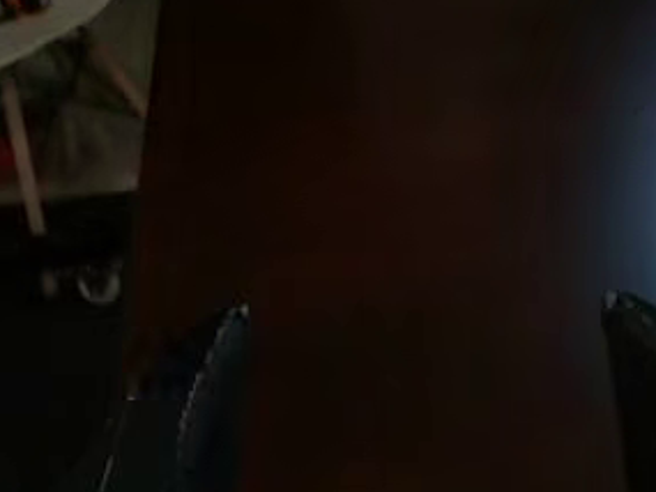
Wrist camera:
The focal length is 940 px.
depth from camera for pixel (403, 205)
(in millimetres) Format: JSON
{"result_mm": 386}
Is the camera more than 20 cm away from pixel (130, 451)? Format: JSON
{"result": false}
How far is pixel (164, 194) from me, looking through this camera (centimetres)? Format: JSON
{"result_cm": 42.4}
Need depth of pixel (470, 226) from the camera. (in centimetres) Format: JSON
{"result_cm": 36.7}
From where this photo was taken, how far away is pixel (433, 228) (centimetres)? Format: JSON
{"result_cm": 36.9}
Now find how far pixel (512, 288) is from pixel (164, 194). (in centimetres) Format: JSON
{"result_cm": 17.0}
